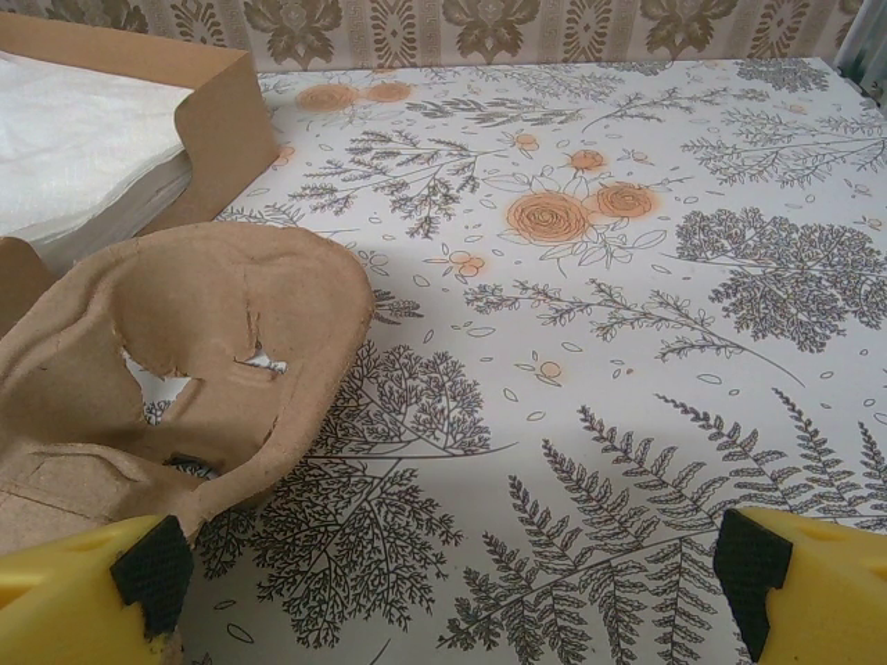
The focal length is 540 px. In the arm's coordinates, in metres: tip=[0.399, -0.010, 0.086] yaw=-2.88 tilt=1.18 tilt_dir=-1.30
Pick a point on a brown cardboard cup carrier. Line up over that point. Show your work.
Brown cardboard cup carrier: at (186, 298)
Where the gripper would land: (460, 641)
Gap right in the picture: about -0.097 m
Gap up in the picture: about 0.108 m
Picture right, in the arm's axes = (cos(yaw), sin(yaw)) = (cos(-2.88), sin(-2.88)) = (-0.966, -0.259)
Picture up, in the arm's axes = (-sin(yaw), cos(yaw)) = (0.259, -0.966)
Move = gap right * picture right + gap up * picture up = -0.097 * (-0.966, -0.259) + 0.108 * (0.259, -0.966) = (0.122, -0.079) m
Goal = tip + move = (0.399, -0.010) + (0.122, -0.079) = (0.521, -0.089) m
Length of the move = sqrt(0.122^2 + (-0.079)^2) = 0.145 m
Lined up before moving (within 0.02 m)? 0.145 >= 0.02, so no
